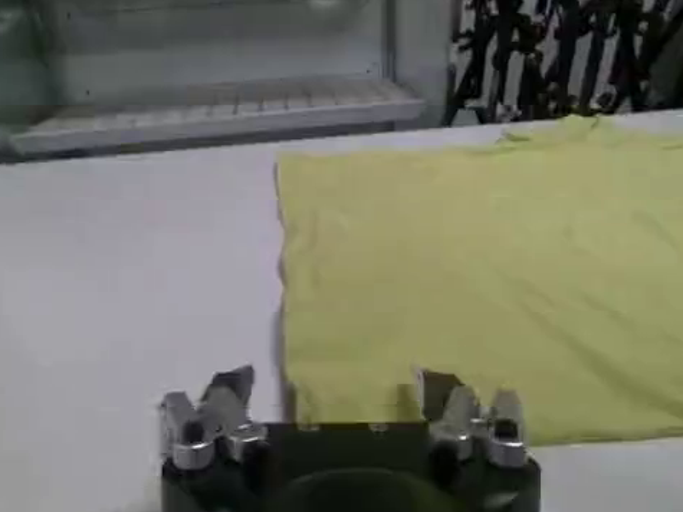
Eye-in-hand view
Which is the more distant of the T-shirt at 521,250 and pixel 552,373? Answer in a sentence.

The T-shirt at 521,250 sits farther back.

distance from camera to pixel 140,97? Tell me briefly.

Maybe 48.4 inches.

How much farther from the viewer is pixel 574,23 than pixel 682,272? Tell me briefly.

About 33.0 inches.

Distance from pixel 564,322 to the T-shirt at 521,250? Tell me briefly.

Just about 3.3 inches.

